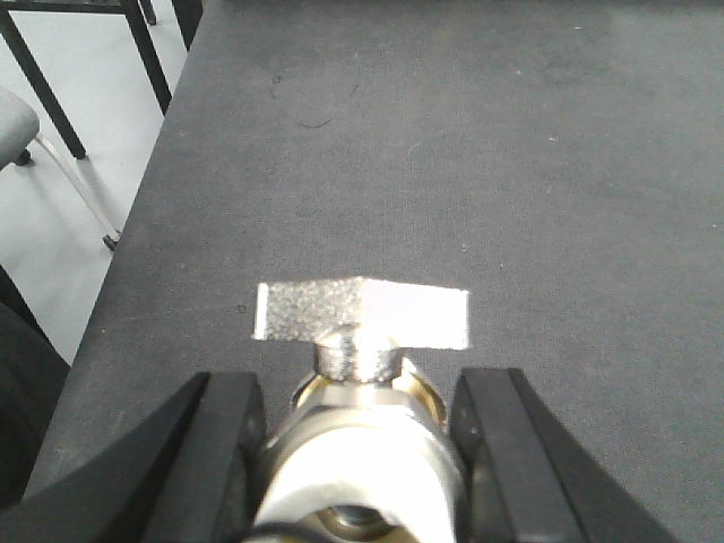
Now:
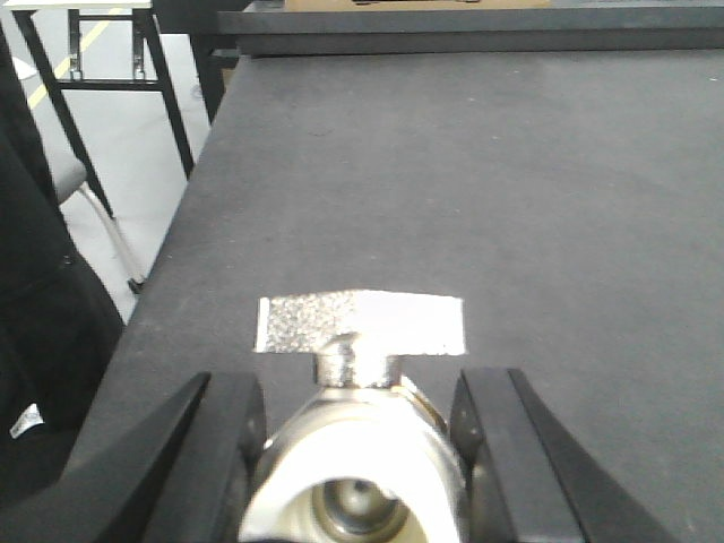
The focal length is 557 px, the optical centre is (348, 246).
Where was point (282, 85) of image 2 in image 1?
[264, 40]
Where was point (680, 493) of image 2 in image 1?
out of view
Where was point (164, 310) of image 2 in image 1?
[87, 441]
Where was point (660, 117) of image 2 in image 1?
out of view
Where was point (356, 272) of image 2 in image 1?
hidden
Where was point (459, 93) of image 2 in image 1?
[501, 58]
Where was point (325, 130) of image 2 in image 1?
[321, 116]
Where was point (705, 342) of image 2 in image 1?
out of view
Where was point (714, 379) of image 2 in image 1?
out of view
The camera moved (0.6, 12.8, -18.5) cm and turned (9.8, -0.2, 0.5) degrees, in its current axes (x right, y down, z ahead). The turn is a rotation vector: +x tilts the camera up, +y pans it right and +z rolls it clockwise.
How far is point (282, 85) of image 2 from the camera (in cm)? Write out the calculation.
Match in image 1: (264, 40)
Lens distortion: small
With the camera's turn undone = (264, 40) rotated by (-9.8, 0.2, -0.5) degrees = (269, 144)
Shift in y = 144 - 85 = 59 px
Pixels from centre = 144 - 246 = -102 px
Depth = (focal length * move down - pixels from centre * move ahead) / shift = (557 * 12.8 - (-102) * (-18.5)) / 59 = (7129.6 - 1887) / 59 = 5242.6 / 59 = 88.9 cm
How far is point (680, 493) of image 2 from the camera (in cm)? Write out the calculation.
Match in image 1: out of view, so can't triangulate
Estimated depth ≈ 37.1 cm
